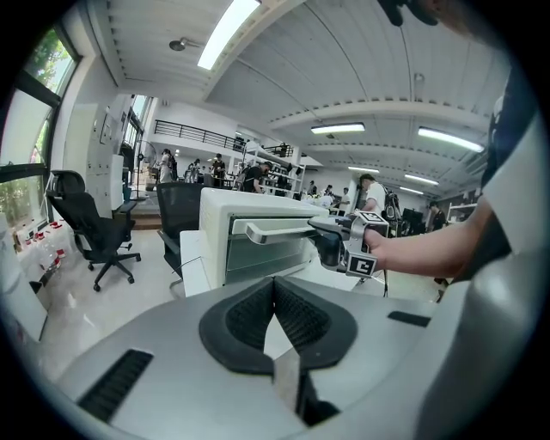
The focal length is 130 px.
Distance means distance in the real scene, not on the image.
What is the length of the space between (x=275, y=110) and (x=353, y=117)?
1759 mm

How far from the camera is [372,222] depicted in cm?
24.6

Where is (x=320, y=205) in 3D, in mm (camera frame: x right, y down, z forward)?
(232, -51, 611)

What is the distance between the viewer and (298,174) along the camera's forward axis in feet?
13.870

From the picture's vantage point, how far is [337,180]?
14.333ft

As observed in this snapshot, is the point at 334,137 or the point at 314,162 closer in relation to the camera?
the point at 334,137

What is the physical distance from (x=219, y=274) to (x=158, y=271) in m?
1.505

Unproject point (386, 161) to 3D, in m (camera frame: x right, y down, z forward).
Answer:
(3.802, -1.860, 3.355)

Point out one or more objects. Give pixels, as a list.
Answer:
- glass toaster oven door (261, 257)

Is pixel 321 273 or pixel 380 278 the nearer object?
pixel 321 273

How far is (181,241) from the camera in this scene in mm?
538

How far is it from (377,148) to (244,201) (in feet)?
14.448

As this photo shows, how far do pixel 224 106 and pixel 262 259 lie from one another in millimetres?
3585

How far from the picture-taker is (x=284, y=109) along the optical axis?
8.157ft

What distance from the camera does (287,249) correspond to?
451mm

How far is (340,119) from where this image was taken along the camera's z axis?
88.80 inches

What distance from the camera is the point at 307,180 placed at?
16.139 feet

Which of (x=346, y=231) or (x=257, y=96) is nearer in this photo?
(x=346, y=231)
